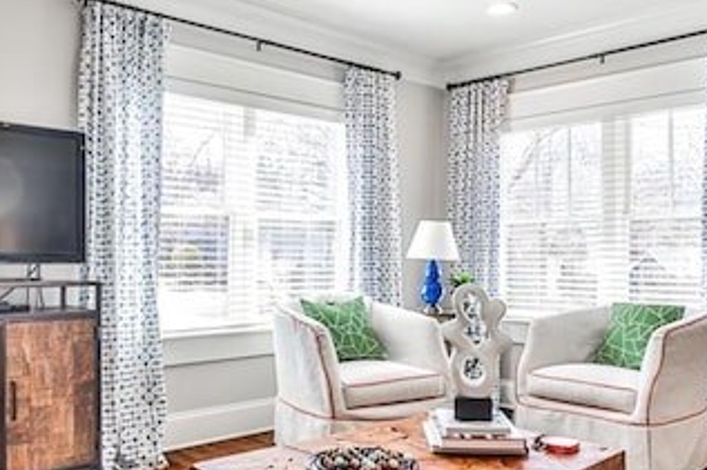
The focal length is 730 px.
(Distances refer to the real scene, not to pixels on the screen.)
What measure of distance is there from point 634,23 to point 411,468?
338 cm

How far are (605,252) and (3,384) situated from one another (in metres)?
3.50

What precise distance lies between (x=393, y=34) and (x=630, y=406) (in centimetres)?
272

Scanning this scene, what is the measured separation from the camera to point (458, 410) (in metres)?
2.50

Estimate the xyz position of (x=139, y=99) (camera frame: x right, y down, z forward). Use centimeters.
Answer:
(-109, -68, 372)

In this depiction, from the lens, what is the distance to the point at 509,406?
4917 mm

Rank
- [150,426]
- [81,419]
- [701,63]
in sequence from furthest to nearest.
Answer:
[701,63] > [150,426] > [81,419]

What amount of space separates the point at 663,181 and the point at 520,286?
113 cm

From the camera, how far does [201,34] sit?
13.4 ft

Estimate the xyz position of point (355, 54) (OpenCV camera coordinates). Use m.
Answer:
(0.01, -1.17, 4.89)

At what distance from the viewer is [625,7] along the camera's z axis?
4338mm

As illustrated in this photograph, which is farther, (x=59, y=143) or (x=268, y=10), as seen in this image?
(x=268, y=10)

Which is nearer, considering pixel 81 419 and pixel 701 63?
pixel 81 419

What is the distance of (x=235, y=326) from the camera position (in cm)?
426

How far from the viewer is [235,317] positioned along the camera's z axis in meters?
4.29

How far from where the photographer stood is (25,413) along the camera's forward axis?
113 inches

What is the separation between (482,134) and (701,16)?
149 centimetres

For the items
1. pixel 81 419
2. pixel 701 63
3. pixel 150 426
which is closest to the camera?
pixel 81 419

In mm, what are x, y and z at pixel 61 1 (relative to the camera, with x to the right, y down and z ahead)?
(-1413, -1123, 3542)

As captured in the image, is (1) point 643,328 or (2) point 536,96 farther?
(2) point 536,96

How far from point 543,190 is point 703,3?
4.60 ft

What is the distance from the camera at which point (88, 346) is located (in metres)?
3.08

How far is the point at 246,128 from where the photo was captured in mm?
4364
